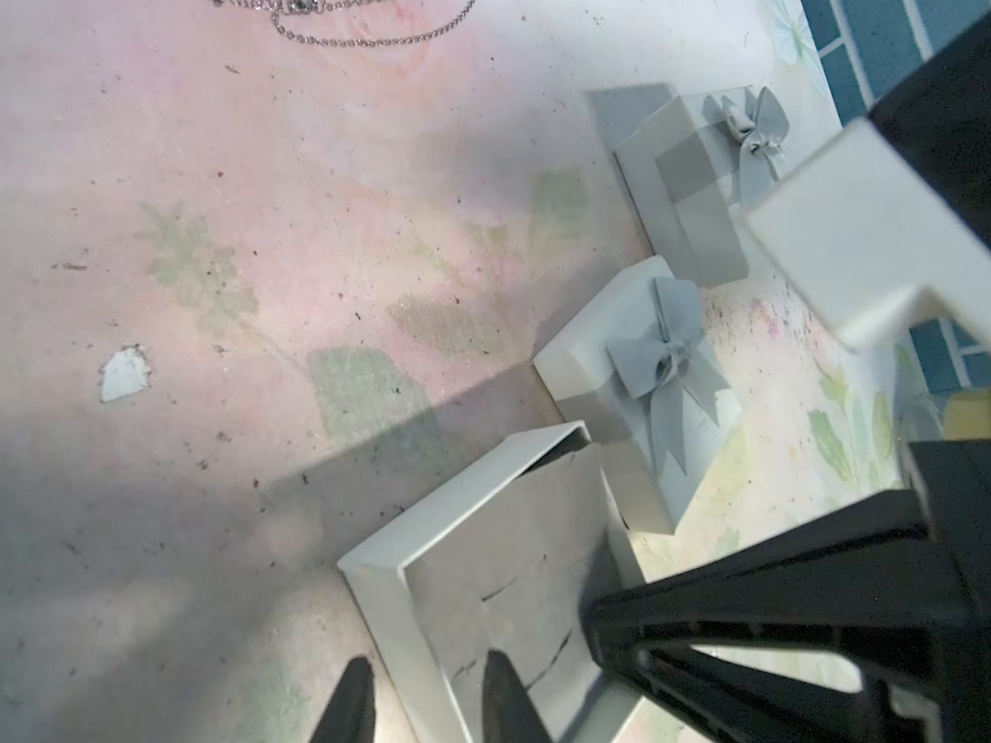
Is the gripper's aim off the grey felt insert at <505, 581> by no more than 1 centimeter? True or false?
False.
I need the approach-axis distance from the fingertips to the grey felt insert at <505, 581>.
1.0 inches.
